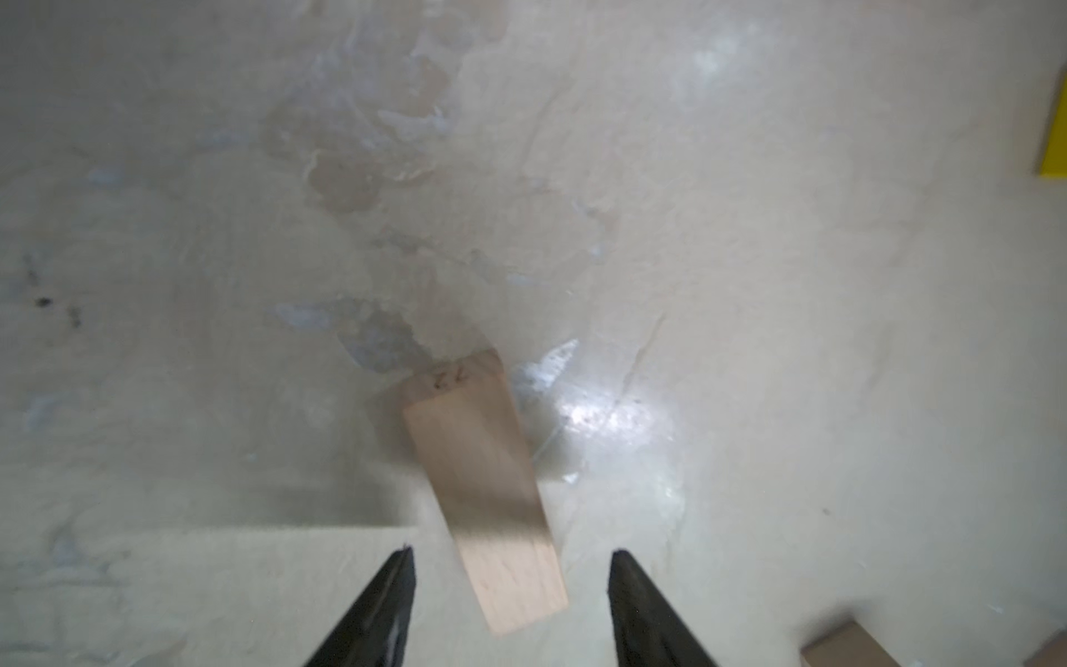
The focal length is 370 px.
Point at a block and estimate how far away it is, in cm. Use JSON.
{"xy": [461, 418], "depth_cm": 8.7}
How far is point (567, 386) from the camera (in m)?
0.11
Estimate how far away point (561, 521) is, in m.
0.12
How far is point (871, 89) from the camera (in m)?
0.10
